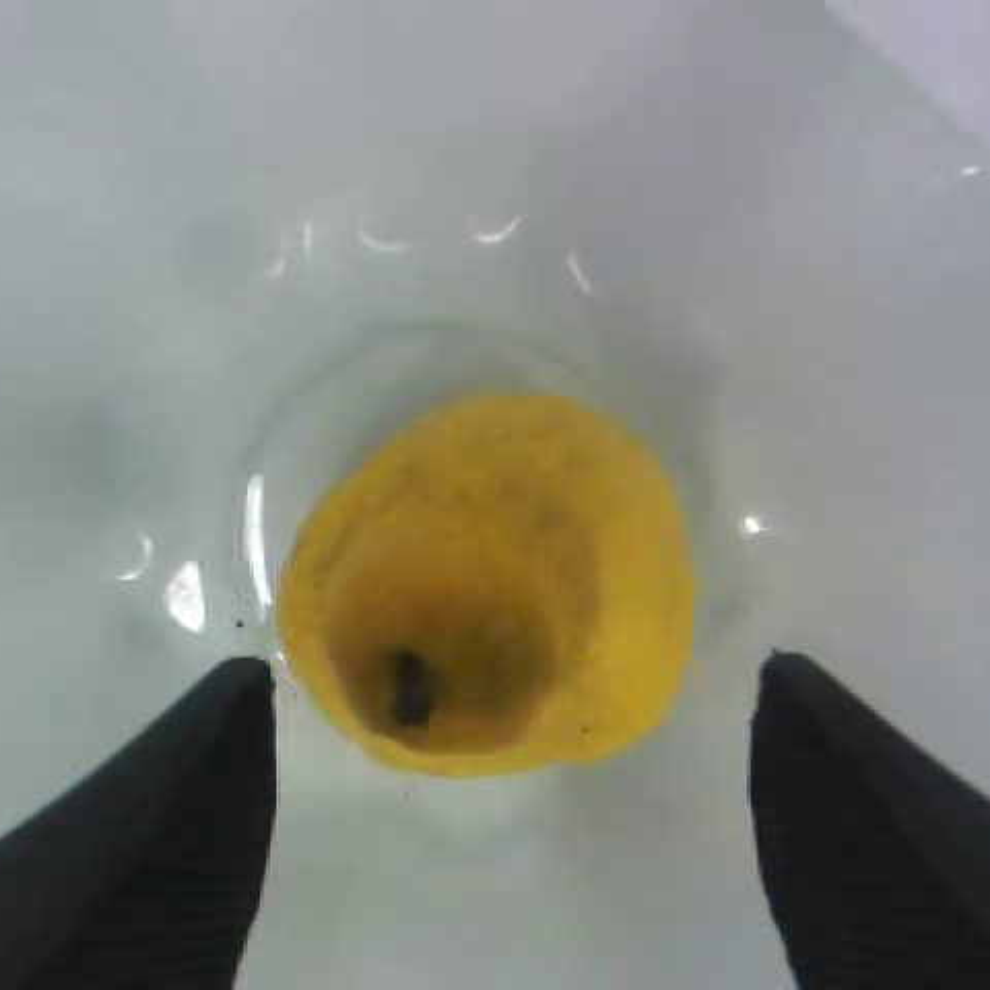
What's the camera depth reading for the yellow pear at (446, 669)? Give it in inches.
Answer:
About 5 inches.
